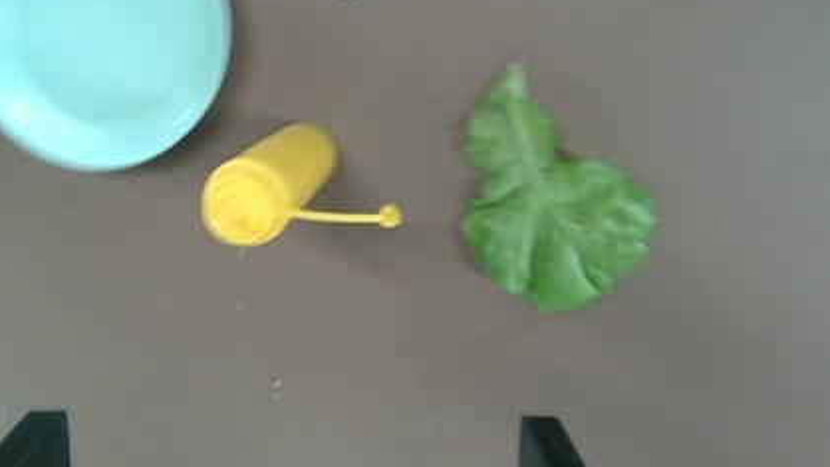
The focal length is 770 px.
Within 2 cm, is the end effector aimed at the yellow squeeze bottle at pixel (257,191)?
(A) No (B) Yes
(A)
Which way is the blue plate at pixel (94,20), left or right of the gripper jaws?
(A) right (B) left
(B)
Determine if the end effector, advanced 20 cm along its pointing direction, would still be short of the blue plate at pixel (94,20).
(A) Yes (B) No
(A)
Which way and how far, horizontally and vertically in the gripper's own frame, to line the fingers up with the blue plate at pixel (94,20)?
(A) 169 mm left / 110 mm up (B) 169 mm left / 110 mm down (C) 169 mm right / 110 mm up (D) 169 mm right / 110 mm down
(A)
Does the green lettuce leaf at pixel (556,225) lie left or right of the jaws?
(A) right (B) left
(A)
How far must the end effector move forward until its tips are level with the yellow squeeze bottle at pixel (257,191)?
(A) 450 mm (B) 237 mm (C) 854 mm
(B)
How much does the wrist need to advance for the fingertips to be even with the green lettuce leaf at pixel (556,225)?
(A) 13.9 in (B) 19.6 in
(A)
